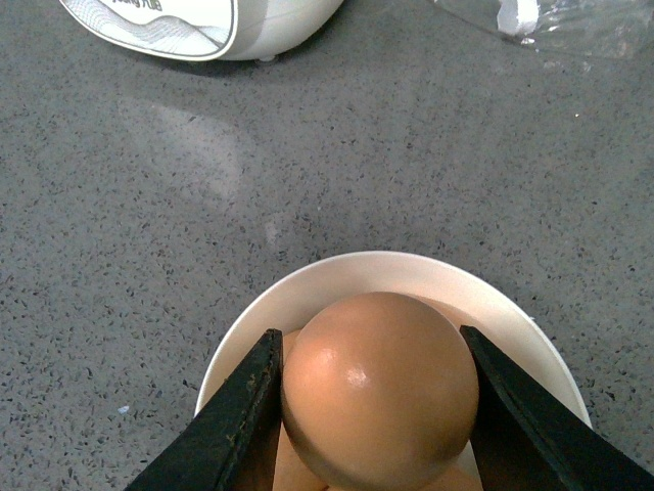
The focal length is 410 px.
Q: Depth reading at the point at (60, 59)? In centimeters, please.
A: 32.2
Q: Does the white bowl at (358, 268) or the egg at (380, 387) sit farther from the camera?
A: white bowl
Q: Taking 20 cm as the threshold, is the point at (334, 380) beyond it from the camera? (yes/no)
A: No.
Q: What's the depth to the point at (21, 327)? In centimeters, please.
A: 18.9
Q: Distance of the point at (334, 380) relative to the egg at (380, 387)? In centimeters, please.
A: 0.9
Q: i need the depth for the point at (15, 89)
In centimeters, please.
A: 30.1
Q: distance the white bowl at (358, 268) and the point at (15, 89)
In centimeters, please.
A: 31.4
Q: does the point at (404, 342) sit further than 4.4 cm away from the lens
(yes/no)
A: Yes.
